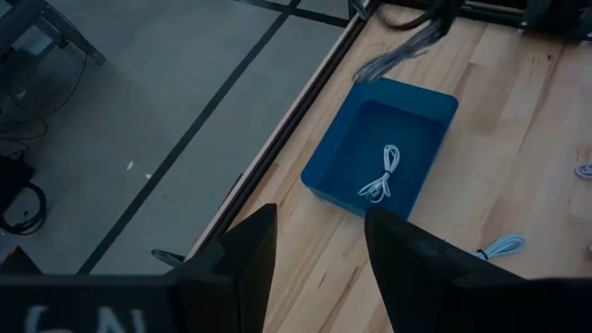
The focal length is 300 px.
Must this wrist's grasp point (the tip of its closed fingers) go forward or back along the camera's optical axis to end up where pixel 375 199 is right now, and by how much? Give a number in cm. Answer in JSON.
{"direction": "forward", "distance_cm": 42.6}

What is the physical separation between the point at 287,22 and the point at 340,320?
198.1 centimetres

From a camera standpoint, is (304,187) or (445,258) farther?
(304,187)

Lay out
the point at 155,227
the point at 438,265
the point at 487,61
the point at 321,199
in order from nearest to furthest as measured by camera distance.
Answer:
the point at 438,265
the point at 321,199
the point at 487,61
the point at 155,227

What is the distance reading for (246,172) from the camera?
0.604 meters

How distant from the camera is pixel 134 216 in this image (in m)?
1.587

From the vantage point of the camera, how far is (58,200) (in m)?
1.755

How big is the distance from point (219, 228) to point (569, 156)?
0.622 m

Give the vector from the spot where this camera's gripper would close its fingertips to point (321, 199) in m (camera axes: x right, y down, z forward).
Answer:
(0.033, 0.036, 0.450)

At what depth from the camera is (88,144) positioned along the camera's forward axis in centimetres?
189.8

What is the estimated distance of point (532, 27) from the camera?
602 mm

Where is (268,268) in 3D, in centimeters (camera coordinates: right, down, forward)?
(-0.9, 2.9, 8.9)

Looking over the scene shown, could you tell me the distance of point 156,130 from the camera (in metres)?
1.821

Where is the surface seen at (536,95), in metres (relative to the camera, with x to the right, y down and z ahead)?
(0.449, -0.140, 0.556)

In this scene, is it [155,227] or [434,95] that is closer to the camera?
[434,95]

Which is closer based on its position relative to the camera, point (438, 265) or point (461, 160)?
point (438, 265)

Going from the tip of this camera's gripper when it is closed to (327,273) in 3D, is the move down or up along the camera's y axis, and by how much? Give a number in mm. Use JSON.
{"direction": "down", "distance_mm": 154}

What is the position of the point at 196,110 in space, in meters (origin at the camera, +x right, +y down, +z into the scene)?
(-0.618, -0.362, 1.821)

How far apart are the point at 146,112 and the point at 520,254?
201.9 centimetres

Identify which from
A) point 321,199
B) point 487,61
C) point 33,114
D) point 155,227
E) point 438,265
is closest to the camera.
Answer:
point 438,265

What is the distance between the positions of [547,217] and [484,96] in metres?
0.248

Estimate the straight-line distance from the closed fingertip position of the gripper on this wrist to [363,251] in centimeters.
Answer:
42.4

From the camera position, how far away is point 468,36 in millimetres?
648

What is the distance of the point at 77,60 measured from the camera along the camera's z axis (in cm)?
233.1

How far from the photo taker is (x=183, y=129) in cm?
177.5

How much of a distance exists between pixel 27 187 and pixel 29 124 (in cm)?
58.3

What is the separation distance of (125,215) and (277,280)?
1.406 m
